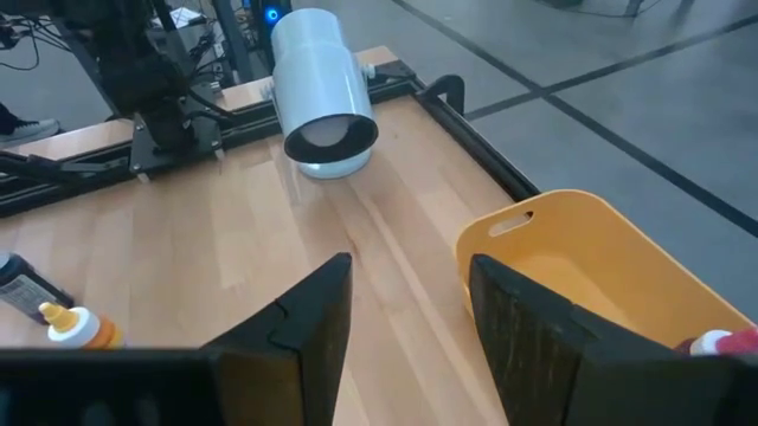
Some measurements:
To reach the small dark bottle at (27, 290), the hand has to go left.
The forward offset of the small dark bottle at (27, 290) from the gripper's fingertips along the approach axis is 211 mm.
